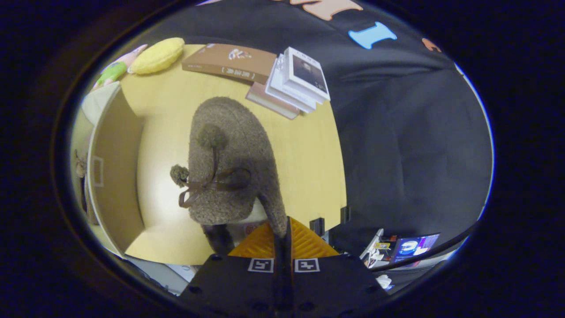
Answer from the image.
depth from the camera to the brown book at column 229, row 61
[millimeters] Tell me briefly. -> Maybe 276 mm.
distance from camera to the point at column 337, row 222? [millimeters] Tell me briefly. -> Around 506 mm.
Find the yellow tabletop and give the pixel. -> column 304, row 154
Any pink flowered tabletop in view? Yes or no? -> No.
